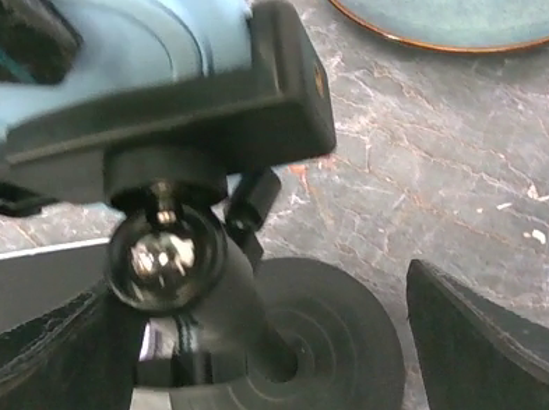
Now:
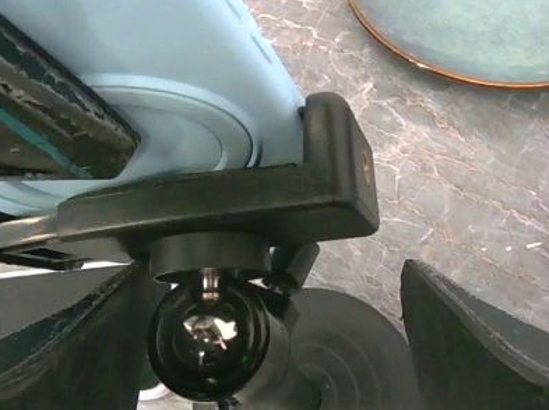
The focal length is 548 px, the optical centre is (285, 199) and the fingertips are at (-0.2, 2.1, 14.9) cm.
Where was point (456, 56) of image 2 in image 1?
[420, 26]
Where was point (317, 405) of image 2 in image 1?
[293, 369]
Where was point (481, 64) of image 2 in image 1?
[445, 33]
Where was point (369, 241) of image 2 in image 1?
[341, 209]
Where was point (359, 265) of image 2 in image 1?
[332, 234]
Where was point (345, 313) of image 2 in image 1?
[319, 279]
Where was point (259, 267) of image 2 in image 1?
[214, 186]
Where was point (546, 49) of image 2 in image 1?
[508, 16]
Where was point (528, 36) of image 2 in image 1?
[490, 5]
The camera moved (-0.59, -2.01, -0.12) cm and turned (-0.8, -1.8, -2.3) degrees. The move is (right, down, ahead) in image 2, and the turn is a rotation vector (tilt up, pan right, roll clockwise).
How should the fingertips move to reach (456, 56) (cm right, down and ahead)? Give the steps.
In image 1: (420, 26)
Lens distortion: small
Without the rotation = (420, 26) rotated by (0.8, 1.8, 2.3) degrees = (446, 22)
Disparity in y = 22 - 56 = -34 px
Pixels from centre = 22 - 199 = -177 px
Depth = (focal length · move down - pixels from centre · move ahead) / disparity = (548 · (-2.01) - (-177) · (-0.12)) / (-34) = (-1101.48 - 21.24) / (-34) = -1122.72 / (-34) = 33.0 cm
Right of the camera = (x - centre x) · depth / focal length = (456 - 285) · 33.0 / 548 = 10.3 cm
Down from the camera = (y - centre y) · depth / focal length = (56 - 199) · 33.0 / 548 = -8.6 cm
Offset = (right, down, depth) - fingertips = (10.3, -8.6, 33.0) - (-0.2, 2.1, 14.9) = (10.5, -10.7, 18.1) cm
Between the fingers? no
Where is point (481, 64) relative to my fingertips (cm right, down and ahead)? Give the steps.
In image 1: (445, 33)
Lens distortion: small
Without the rotation = (445, 33) rotated by (0.8, 1.8, 2.3) degrees = (471, 30)
Disparity in y = 30 - 64 = -34 px
Pixels from centre = 30 - 199 = -169 px
Depth = (focal length · move down - pixels from centre · move ahead) / disparity = (548 · (-2.01) - (-169) · (-0.12)) / (-34) = (-1101.48 - 20.28) / (-34) = -1121.76 / (-34) = 33.0 cm
Right of the camera = (x - centre x) · depth / focal length = (481 - 285) · 33.0 / 548 = 11.8 cm
Down from the camera = (y - centre y) · depth / focal length = (64 - 199) · 33.0 / 548 = -8.1 cm
Offset = (right, down, depth) - fingertips = (11.8, -8.1, 33.0) - (-0.2, 2.1, 14.9) = (12.0, -10.2, 18.1) cm
Between the fingers? no
